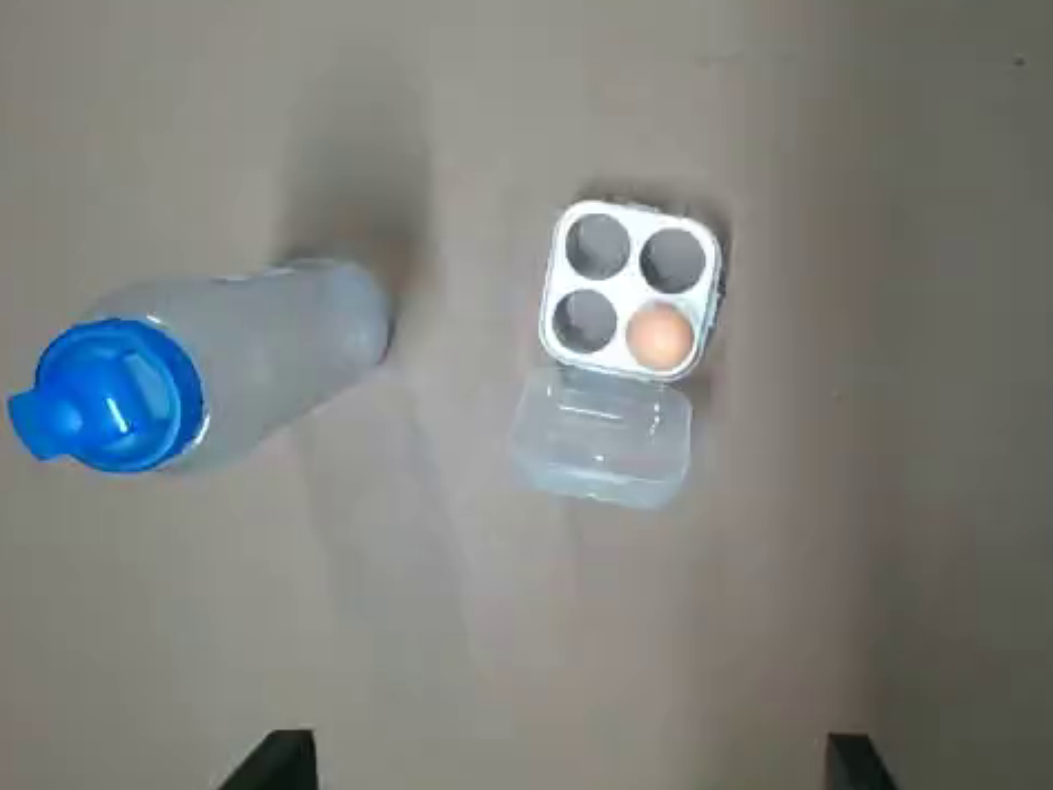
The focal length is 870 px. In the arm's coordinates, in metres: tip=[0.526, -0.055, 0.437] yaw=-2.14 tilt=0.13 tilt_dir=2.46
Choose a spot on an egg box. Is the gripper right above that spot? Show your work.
Egg box: pixel (631, 294)
Where the gripper would land: (630, 380)
Error right in the image ≈ 0.000 m
Error up in the image ≈ 0.055 m
Image right, in the arm's axes = (cos(yaw), sin(yaw)) = (cos(-2.14), sin(-2.14)) = (-0.539, -0.842)
Image up, in the arm's axes = (-sin(yaw), cos(yaw)) = (0.842, -0.539)
Move = error right × image right + error up × image up = 0.000 × (-0.539, -0.842) + 0.055 × (0.842, -0.539) = (0.046, -0.030) m
Target = tip + move = (0.526, -0.055) + (0.046, -0.030) = (0.572, -0.085) m
Length of the move = √(0.046² + (-0.030)²) = 0.055 m
Lined up (within 0.02 m)? 0.055 ≥ 0.02, so no
